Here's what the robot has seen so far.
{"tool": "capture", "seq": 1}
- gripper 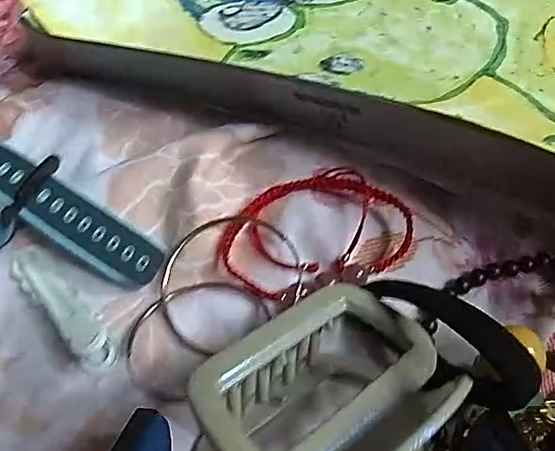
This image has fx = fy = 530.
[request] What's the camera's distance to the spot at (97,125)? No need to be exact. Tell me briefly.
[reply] It's roughly 21 cm from the lens.
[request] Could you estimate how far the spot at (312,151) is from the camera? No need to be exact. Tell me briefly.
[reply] That's 18 cm.
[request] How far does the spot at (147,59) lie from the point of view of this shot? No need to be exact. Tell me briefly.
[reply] Maybe 20 cm.
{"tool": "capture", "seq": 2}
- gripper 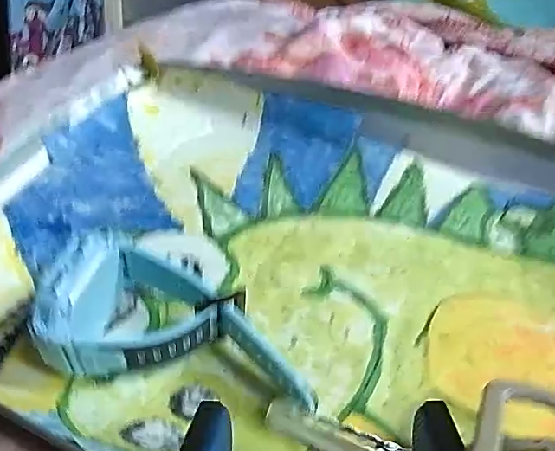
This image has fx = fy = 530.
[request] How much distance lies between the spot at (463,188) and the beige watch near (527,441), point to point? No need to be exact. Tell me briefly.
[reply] Approximately 16 cm.
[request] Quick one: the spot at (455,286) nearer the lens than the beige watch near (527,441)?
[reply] no
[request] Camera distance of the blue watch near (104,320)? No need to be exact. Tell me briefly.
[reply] Approximately 20 cm.
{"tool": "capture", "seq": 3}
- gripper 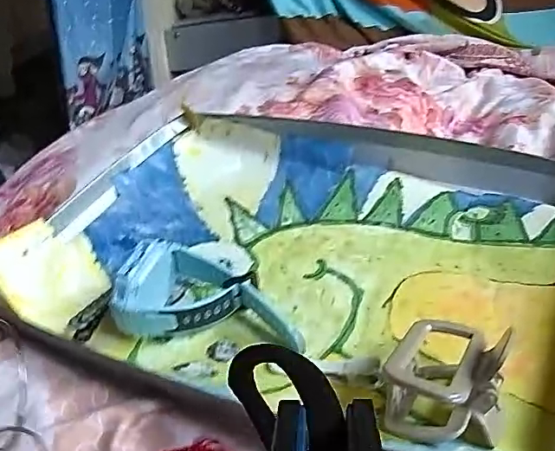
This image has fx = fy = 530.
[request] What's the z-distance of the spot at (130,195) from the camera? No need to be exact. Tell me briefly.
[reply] 41 cm or so.
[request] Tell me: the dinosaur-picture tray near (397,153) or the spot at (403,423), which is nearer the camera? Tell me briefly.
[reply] The spot at (403,423) sits closer.
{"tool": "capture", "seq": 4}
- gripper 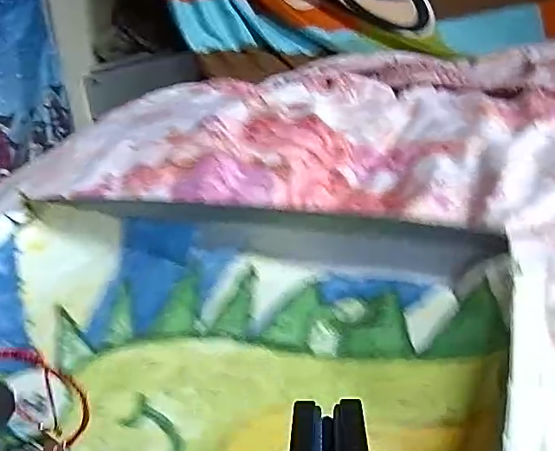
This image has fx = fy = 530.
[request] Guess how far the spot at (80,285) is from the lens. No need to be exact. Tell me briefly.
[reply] The depth is 33 cm.
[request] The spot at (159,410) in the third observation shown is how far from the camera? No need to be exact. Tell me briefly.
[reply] 24 cm.
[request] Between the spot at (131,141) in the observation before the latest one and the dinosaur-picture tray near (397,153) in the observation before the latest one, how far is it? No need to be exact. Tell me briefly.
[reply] Best guess: 27 cm.
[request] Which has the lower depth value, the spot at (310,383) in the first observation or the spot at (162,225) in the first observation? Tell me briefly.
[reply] Closer: the spot at (310,383) in the first observation
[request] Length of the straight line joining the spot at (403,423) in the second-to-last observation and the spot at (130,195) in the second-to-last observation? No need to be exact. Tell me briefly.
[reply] Around 29 cm.
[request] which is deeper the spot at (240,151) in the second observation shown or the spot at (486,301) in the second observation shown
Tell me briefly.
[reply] The spot at (240,151) in the second observation shown is the more distant one.
